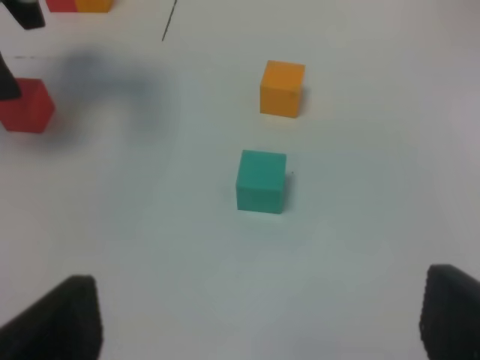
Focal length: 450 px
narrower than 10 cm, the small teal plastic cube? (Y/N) Y
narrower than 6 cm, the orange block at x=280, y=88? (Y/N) Y
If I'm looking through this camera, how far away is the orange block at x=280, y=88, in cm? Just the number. 45.6
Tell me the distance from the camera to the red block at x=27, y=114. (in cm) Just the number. 45.8
